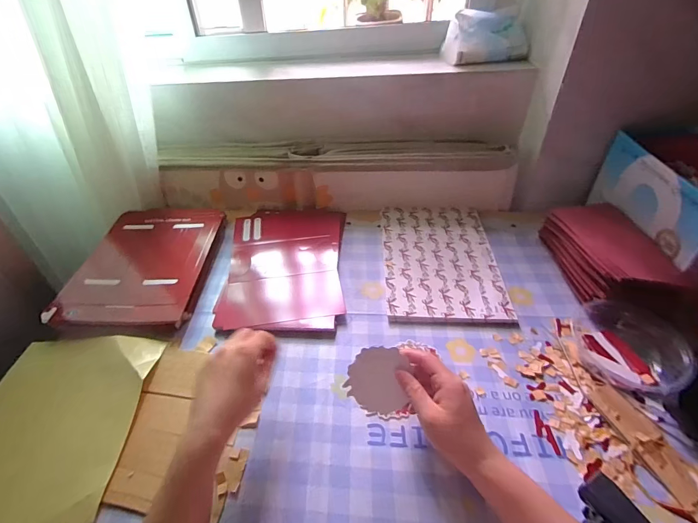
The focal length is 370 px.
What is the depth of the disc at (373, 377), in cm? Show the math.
Opposite edges: (381, 346), (381, 416)
Physical size ≈ 7.4 cm
Size in the image = 416 - 346 = 70 px
Depth = focal length × physical size / size in the image = 370 × 7.4 / 70 = 39.1 cm
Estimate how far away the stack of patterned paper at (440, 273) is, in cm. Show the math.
Opposite edges: (385, 297), (510, 298)
Physical size ≈ 20.5 cm
Size in the image = √((510 - 385)² + (298 - 297)²) = 125 px
Depth = focal length × physical size / size in the image = 370 × 20.5 / 125 = 60.7 cm
